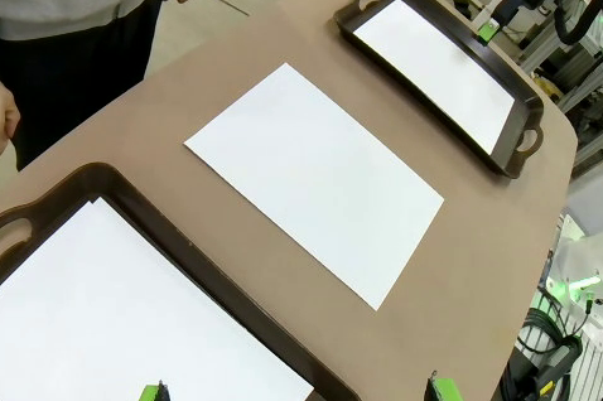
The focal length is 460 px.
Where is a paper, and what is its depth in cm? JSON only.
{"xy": [289, 149], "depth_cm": 55.2}
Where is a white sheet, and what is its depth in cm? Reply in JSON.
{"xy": [398, 33], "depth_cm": 71.5}
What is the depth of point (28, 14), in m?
0.439
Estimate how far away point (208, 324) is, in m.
0.439
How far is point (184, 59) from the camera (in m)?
0.549
